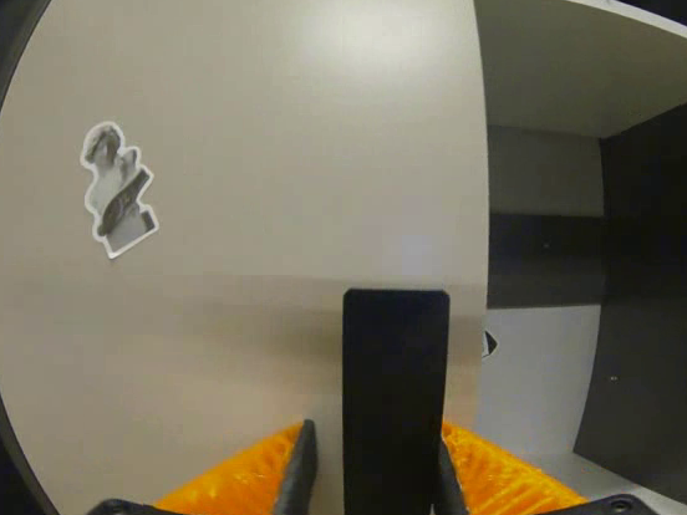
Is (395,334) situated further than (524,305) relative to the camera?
No

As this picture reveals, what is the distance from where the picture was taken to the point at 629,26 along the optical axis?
0.485 ft

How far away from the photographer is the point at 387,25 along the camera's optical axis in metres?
0.130

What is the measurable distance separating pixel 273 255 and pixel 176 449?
4.04 inches

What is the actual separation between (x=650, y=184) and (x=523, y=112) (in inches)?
5.93

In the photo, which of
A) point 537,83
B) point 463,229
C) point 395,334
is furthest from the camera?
point 537,83

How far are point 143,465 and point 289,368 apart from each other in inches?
3.70

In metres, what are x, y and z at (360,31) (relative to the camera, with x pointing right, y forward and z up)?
(0.004, 0.130, 0.098)

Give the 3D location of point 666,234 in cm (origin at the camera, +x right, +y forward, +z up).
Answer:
(29.2, 27.5, 2.2)

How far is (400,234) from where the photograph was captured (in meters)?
0.131

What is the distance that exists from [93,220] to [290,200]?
8.2 cm

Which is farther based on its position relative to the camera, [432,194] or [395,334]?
[432,194]

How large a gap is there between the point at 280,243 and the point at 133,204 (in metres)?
0.061

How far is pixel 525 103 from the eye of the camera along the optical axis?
0.994 ft

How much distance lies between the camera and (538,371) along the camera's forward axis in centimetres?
40.6

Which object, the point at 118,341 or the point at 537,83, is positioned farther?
the point at 537,83

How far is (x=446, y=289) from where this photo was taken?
0.131 metres

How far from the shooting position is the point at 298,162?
0.434 ft

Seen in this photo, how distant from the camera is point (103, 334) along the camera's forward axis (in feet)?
0.449

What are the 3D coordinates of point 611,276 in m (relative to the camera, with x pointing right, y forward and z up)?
(0.295, 0.368, -0.026)

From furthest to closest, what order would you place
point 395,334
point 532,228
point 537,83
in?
point 532,228
point 537,83
point 395,334

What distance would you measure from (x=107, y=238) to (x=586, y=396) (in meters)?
0.521

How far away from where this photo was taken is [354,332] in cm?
10.1
